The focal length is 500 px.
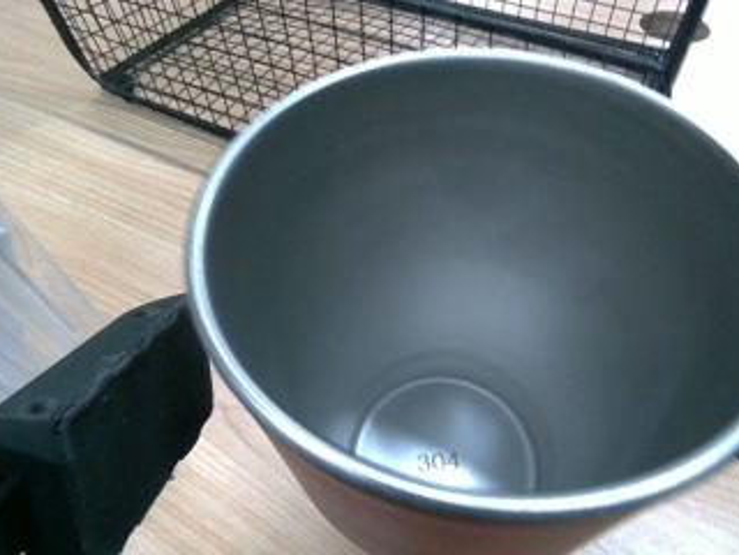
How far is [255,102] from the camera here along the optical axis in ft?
1.043

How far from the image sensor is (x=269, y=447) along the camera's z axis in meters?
0.186

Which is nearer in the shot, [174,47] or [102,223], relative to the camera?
[102,223]

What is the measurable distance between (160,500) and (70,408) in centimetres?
14.0

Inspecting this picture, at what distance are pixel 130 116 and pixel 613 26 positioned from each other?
33.8 centimetres

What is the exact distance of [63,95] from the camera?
1.121 feet

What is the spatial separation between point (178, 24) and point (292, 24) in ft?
0.288

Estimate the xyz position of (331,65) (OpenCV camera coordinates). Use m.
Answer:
(-0.025, -0.144, 0.344)

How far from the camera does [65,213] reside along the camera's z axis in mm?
273

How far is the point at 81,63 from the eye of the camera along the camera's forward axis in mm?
323

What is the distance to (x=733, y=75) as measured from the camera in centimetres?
31.0

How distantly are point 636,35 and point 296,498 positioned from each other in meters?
0.375

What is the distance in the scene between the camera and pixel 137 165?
11.49 inches

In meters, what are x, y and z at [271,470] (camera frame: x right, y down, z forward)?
(-0.034, 0.069, 0.182)

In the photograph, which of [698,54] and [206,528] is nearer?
[206,528]

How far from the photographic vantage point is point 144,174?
287mm

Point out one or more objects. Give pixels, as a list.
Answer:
- steel cup (497, 301)

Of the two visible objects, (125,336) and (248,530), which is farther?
(248,530)
